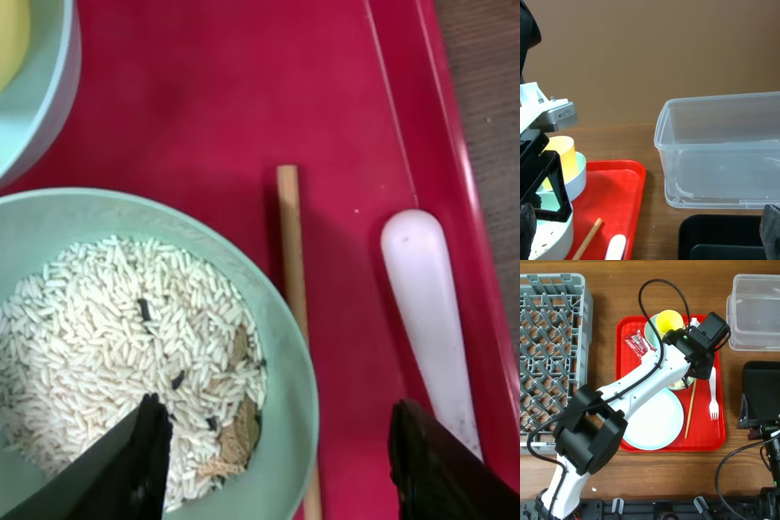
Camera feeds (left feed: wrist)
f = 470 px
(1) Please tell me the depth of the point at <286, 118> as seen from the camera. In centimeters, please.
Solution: 15.9 cm
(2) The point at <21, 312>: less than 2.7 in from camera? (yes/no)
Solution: no
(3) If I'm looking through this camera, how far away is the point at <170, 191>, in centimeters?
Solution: 15.9 cm
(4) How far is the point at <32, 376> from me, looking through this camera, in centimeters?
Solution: 15.8 cm
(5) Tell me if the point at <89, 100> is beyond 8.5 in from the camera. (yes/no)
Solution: no
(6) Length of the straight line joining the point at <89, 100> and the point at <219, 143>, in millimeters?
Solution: 44 mm
